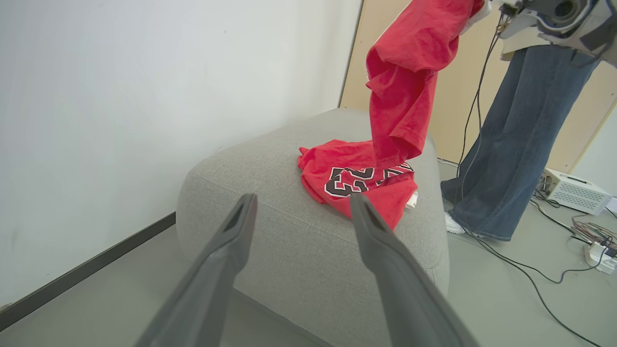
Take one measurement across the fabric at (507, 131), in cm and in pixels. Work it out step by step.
Real span ≈ 25.6 cm
Edge pixels: (484, 120), (549, 153)
Span in the image = √((549 - 484)² + (153 - 120)²) = 73 px
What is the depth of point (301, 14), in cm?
99.7
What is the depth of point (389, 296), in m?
0.07
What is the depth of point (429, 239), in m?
0.39
